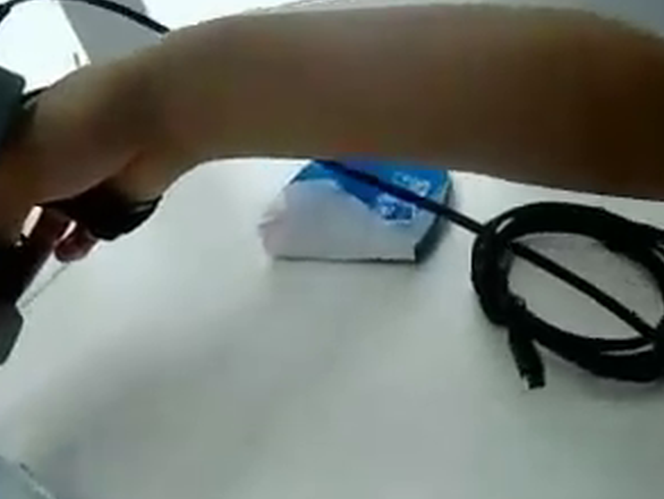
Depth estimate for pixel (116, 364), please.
About 24.6 centimetres.
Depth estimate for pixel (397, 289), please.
About 25.7 centimetres.
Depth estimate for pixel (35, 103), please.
About 13.9 centimetres.
